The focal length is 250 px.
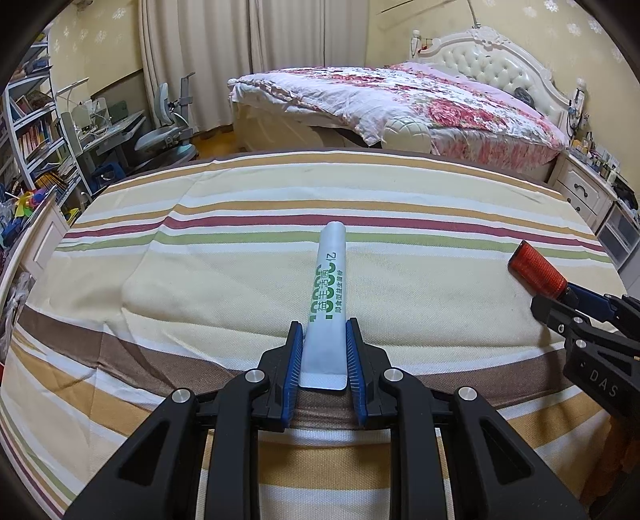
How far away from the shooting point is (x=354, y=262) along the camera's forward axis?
157 millimetres

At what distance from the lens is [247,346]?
0.396 ft

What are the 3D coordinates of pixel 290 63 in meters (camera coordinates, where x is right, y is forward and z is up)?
(-0.346, 1.901, 2.166)

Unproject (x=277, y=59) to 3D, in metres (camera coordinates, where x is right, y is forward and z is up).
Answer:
(-0.469, 1.812, 2.150)

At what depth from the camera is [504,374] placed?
10.2cm

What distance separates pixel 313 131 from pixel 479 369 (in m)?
0.68

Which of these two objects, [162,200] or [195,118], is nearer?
[162,200]

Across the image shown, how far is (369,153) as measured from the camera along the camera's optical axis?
26.6 centimetres

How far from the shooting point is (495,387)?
9.8cm

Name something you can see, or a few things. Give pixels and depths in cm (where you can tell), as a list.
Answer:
- striped cloth [200, 288]: 14.5 cm
- bottle [538, 272]
- white tube [326, 296]: 12.6 cm

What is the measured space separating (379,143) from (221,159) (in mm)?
279

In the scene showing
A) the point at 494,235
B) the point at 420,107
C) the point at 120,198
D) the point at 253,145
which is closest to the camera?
the point at 494,235

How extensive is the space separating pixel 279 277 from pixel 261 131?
132.8cm

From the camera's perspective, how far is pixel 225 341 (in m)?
0.12

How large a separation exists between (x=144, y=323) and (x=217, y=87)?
2651 millimetres

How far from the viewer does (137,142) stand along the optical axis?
1384 millimetres

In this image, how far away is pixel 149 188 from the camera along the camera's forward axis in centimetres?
24.6

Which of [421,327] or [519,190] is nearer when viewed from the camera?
[421,327]
